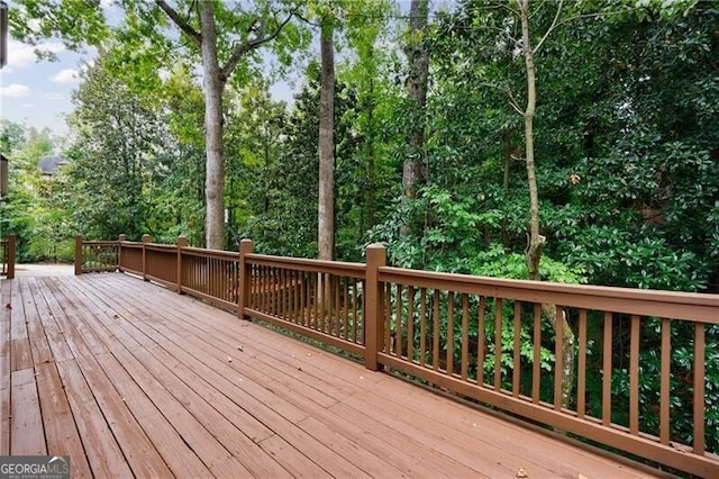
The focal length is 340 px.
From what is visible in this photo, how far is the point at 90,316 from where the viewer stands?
4.24 metres

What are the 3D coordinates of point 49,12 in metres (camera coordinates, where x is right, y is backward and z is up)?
(-6.53, -7.13, 4.77)

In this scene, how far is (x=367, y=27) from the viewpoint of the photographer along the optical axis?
7242 millimetres

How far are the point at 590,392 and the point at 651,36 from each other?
14.6ft

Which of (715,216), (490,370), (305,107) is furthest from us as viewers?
(305,107)

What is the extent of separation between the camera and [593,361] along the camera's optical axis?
16.3 feet

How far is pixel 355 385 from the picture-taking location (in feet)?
8.18

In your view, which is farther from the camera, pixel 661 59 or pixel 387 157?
pixel 387 157

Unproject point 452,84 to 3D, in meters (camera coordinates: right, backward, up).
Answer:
(1.38, -5.04, 2.30)

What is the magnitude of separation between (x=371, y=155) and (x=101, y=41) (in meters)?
6.72

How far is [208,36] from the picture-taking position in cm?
657

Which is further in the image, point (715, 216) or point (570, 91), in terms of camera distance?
point (570, 91)

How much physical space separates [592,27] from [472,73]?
1.37 metres

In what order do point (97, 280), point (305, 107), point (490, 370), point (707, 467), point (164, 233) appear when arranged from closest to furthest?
point (707, 467) < point (490, 370) < point (97, 280) < point (305, 107) < point (164, 233)

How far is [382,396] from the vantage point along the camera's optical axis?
233 centimetres

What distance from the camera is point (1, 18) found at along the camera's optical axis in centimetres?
212

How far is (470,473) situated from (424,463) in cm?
21

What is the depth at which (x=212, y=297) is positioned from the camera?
4.85 metres

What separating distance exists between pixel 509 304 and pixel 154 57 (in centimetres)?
938

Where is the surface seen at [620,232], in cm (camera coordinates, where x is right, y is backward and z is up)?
(295, -381, 8)

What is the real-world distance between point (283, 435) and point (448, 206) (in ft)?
10.8

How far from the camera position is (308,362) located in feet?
9.55
